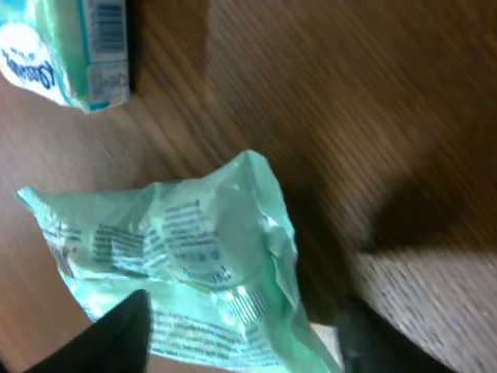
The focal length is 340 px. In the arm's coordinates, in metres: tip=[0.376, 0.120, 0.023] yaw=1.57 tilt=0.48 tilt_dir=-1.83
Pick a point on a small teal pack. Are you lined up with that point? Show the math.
Small teal pack: pixel (60, 52)
Where the gripper would land: (241, 308)
Offset right in the picture ≈ -0.069 m
Offset up in the picture ≈ 0.070 m
Picture right, in the arm's axes = (cos(yaw), sin(yaw)) = (cos(1.57), sin(1.57)) = (0.001, 1.000)
Picture up, in the arm's axes = (-sin(yaw), cos(yaw)) = (-1.000, 0.001)
Move = offset right × picture right + offset up × picture up = -0.069 × (0.001, 1.000) + 0.070 × (-1.000, 0.001) = (-0.070, -0.069) m
Goal = tip + move = (0.376, 0.120) + (-0.070, -0.069) = (0.306, 0.051) m
Length of the move = √((-0.070)² + (-0.069)²) = 0.098 m
Lined up (within 0.02 m)? 0.098 ≥ 0.02, so no
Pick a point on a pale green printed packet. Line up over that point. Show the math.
Pale green printed packet: pixel (184, 260)
Where the gripper would land: (241, 308)
Offset right in the picture ≈ -0.014 m
Offset up in the picture ≈ 0.015 m
Picture right, in the arm's axes = (cos(yaw), sin(yaw)) = (cos(1.57), sin(1.57)) = (0.001, 1.000)
Picture up, in the arm's axes = (-sin(yaw), cos(yaw)) = (-1.000, 0.001)
Move = offset right × picture right + offset up × picture up = -0.014 × (0.001, 1.000) + 0.015 × (-1.000, 0.001) = (-0.015, -0.014) m
Goal = tip + move = (0.376, 0.120) + (-0.015, -0.014) = (0.361, 0.106) m
Length of the move = √((-0.015)² + (-0.014)²) = 0.021 m
Already lined up (within 0.02 m)? 0.021 ≥ 0.02, so no
